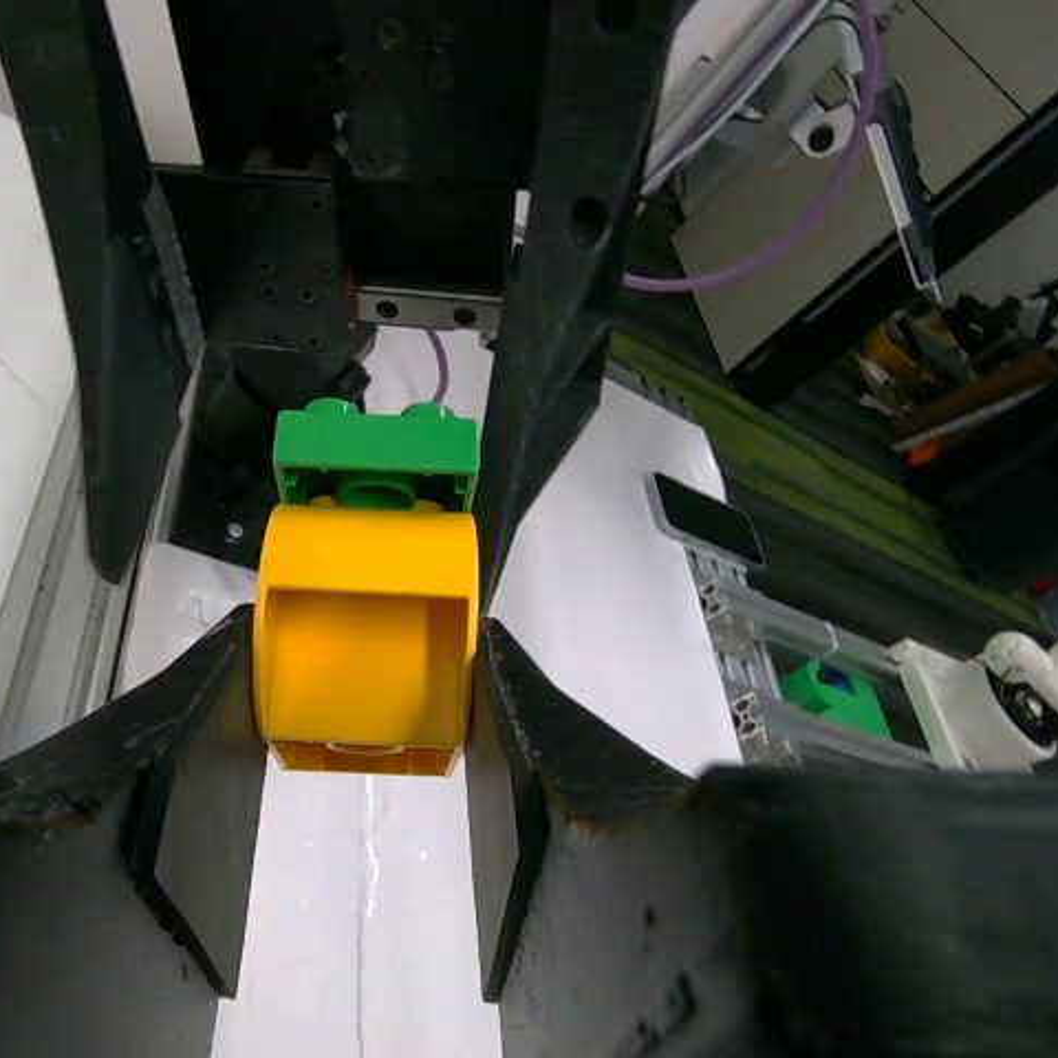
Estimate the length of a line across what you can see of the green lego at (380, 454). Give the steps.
Real span ≈ 3.1 cm
Edges: (274, 450), (476, 459)
Span in pixels = √((476 - 274)² + (459 - 450)²) = 202 px
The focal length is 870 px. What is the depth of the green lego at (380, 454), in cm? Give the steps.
Depth = focal length × real span / span in pixels = 870 × 3.1 / 202 = 13.4 cm
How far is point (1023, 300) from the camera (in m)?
3.957
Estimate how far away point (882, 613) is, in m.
3.348
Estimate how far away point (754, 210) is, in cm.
389.3
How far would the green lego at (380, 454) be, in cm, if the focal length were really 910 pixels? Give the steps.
Depth = focal length × real span / span in pixels = 910 × 3.1 / 202 = 14.0 cm
